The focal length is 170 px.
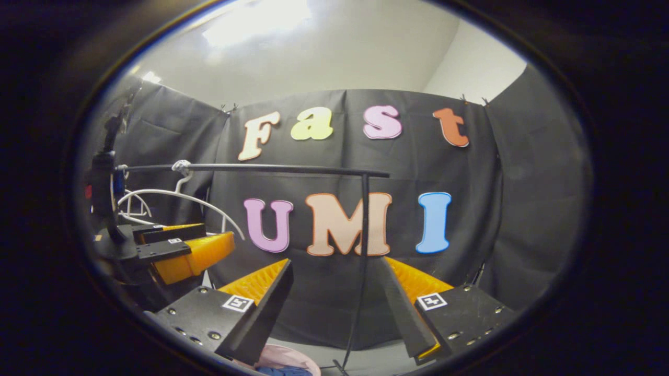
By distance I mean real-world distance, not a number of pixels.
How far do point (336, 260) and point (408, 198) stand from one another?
1.392 ft

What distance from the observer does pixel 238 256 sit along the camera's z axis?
72.3cm

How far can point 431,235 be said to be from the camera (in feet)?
1.89

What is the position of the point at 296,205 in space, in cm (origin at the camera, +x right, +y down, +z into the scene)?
(-17.9, 6.9, 72.5)

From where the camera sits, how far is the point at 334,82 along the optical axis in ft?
4.88

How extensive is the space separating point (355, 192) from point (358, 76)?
1.67 m

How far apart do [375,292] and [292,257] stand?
0.42m

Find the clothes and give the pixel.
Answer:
(284, 371)

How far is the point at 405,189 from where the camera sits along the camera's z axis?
0.64m

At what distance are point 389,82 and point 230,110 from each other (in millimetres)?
1787

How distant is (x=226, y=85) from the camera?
97.8 cm

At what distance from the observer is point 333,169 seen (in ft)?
1.17

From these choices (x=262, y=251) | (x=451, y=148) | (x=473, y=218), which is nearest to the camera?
(x=473, y=218)

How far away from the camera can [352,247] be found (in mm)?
657

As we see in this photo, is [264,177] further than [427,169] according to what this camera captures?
Yes

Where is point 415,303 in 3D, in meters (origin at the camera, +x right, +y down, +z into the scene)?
(0.046, 0.073, 0.066)

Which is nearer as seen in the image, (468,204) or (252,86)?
(468,204)

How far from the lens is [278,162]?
2.610ft
